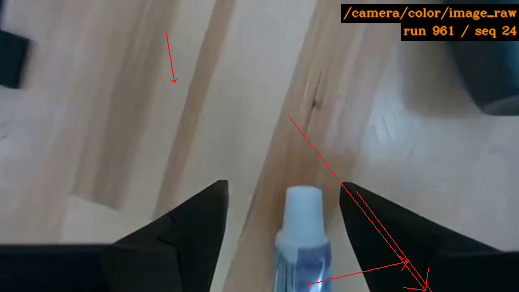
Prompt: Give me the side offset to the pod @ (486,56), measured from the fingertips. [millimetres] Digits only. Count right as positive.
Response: +68

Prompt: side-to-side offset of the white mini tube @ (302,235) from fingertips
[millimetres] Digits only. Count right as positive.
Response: +7

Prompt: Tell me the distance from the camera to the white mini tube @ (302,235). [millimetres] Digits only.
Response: 108

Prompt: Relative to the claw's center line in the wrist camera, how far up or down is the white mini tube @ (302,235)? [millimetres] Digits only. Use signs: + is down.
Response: +16

